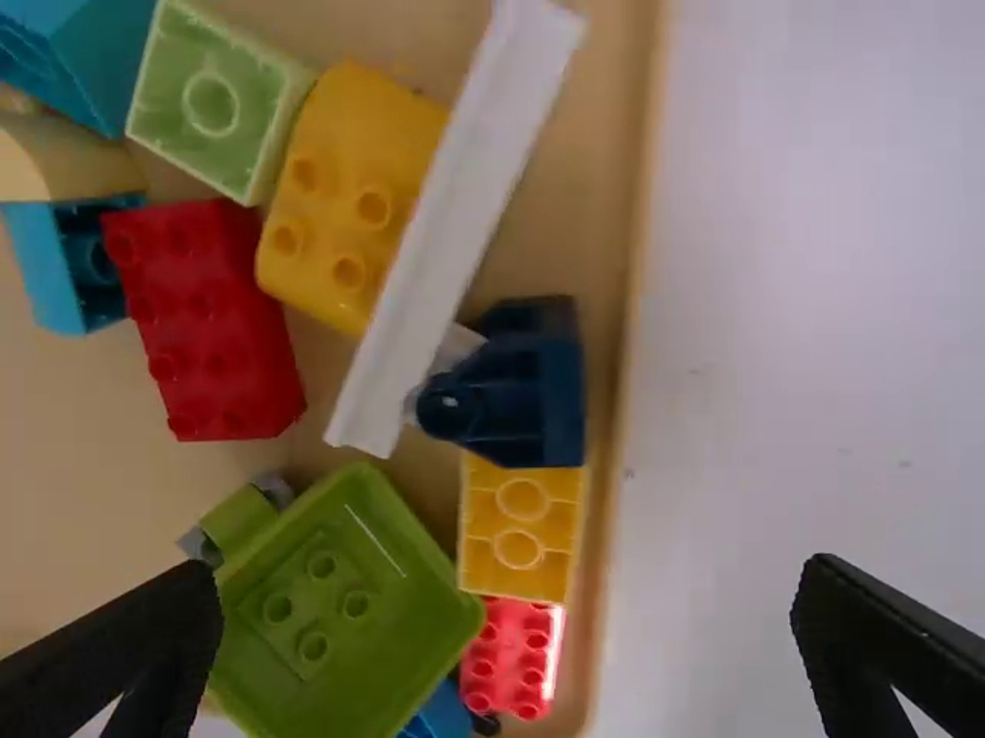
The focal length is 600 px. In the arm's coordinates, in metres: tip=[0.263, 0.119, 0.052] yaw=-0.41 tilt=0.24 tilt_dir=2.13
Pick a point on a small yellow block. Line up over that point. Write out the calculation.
Small yellow block: pixel (522, 531)
Spot straight below the gripper: (547, 461)
Gap right in the image ≈ -0.008 m
Gap up in the image ≈ -0.026 m
Image right, in the arm's axes = (cos(yaw), sin(yaw)) = (cos(-0.41), sin(-0.41)) = (0.917, -0.399)
Image up, in the arm's axes = (-sin(yaw), cos(yaw)) = (0.399, 0.917)
Move = gap right × image right + gap up × image up = -0.008 × (0.917, -0.399) + (-0.026) × (0.399, 0.917) = (-0.018, -0.021) m
Target = tip + move = (0.263, 0.119) + (-0.018, -0.021) = (0.245, 0.098) m
Length of the move = √((-0.018)² + (-0.021)²) = 0.028 m
Lined up to begin with (within 0.02 m)? 0.028 ≥ 0.02, so no
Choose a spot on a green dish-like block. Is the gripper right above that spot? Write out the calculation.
Green dish-like block: pixel (339, 600)
Spot straight below the gripper: (547, 461)
Gap right in the image ≈ -0.059 m
Gap up in the image ≈ -0.051 m
Image right, in the arm's axes = (cos(yaw), sin(yaw)) = (cos(-0.41), sin(-0.41)) = (0.917, -0.399)
Image up, in the arm's axes = (-sin(yaw), cos(yaw)) = (0.399, 0.917)
Move = gap right × image right + gap up × image up = -0.059 × (0.917, -0.399) + (-0.051) × (0.399, 0.917) = (-0.074, -0.023) m
Target = tip + move = (0.263, 0.119) + (-0.074, -0.023) = (0.189, 0.096) m
Length of the move = √((-0.074)² + (-0.023)²) = 0.077 m
Lined up (within 0.02 m)? 0.077 ≥ 0.02, so no
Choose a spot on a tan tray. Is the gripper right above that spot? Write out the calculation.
Tan tray: pixel (77, 494)
Spot straight below the gripper: (547, 461)
Gap right in the image ≈ -0.174 m
Gap up in the image ≈ -0.045 m
Image right, in the arm's axes = (cos(yaw), sin(yaw)) = (cos(-0.41), sin(-0.41)) = (0.917, -0.399)
Image up, in the arm's axes = (-sin(yaw), cos(yaw)) = (0.399, 0.917)
Move = gap right × image right + gap up × image up = -0.174 × (0.917, -0.399) + (-0.045) × (0.399, 0.917) = (-0.178, 0.028) m
Target = tip + move = (0.263, 0.119) + (-0.178, 0.028) = (0.085, 0.147) m
Length of the move = √((-0.178)² + 0.028²) = 0.180 m
Lined up (within 0.02 m)? 0.180 ≥ 0.02, so no
